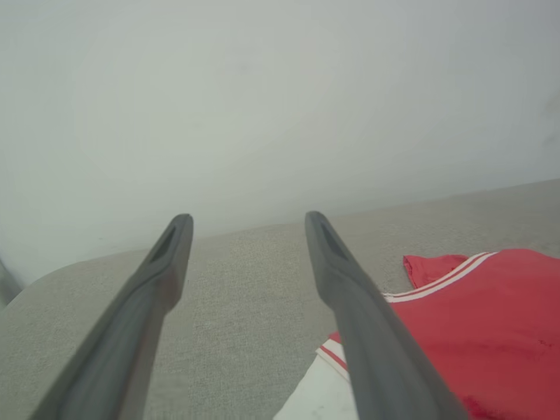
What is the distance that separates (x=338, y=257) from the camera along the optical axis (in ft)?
0.273

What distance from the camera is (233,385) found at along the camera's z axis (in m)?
0.235

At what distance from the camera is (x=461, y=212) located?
456mm

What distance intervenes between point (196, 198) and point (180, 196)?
0.114 feet

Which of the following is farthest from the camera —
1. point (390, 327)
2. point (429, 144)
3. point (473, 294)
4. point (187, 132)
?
point (429, 144)

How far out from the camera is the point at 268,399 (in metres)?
0.223

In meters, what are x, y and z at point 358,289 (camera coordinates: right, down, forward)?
(0.019, 0.020, 0.073)

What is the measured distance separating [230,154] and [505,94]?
0.640 meters

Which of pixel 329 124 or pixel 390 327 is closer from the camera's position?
pixel 390 327

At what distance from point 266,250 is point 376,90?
42.5 centimetres

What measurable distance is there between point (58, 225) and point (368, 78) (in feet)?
2.474

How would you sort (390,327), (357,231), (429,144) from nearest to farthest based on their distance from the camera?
(390,327) < (357,231) < (429,144)

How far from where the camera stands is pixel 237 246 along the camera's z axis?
43.2 centimetres

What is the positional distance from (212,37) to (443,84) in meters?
0.496

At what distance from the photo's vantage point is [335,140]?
631 millimetres

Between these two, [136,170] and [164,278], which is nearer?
[164,278]

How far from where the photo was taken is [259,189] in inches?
25.55

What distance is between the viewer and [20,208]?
57.7cm

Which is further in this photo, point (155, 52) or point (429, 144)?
point (429, 144)

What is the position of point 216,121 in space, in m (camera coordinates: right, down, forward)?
(-0.131, -0.183, 0.570)

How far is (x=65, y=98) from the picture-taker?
0.504 m

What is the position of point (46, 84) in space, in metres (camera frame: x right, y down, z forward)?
(-0.440, -0.236, 0.488)

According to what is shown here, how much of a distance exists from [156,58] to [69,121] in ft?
0.704
